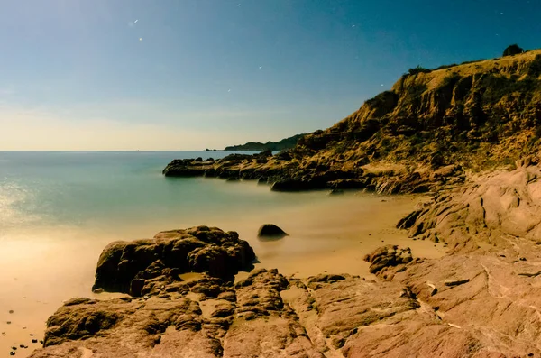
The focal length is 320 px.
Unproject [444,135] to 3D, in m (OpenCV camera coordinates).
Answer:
(22.95, -5.69, 42.66)

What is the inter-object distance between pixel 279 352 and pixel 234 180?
162ft

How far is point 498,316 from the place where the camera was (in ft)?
22.3

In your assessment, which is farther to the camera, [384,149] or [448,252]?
[384,149]

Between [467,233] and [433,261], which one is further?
[467,233]

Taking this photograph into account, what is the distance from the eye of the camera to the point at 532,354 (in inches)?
217

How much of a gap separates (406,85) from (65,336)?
59.4 metres

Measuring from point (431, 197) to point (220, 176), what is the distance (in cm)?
4175

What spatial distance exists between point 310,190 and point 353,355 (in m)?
32.3

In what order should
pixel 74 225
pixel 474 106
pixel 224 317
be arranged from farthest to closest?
pixel 474 106 > pixel 74 225 > pixel 224 317

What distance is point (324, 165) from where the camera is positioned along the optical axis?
1881 inches

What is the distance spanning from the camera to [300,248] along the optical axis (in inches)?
669

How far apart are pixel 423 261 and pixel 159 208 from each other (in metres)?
26.6

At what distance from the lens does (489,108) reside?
41562mm

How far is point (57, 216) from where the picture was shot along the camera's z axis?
2989cm

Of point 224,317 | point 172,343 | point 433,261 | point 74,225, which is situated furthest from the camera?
point 74,225

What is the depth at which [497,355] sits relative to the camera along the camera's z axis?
5535 mm

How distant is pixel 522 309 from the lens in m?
6.67

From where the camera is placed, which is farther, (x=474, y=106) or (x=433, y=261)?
(x=474, y=106)

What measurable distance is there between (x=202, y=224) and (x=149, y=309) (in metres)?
16.4

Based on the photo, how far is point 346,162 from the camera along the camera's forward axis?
47219 millimetres

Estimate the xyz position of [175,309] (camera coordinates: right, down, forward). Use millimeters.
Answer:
(-2553, 3509, 8703)

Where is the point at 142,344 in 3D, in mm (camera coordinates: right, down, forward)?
(-2820, 3641, 7117)
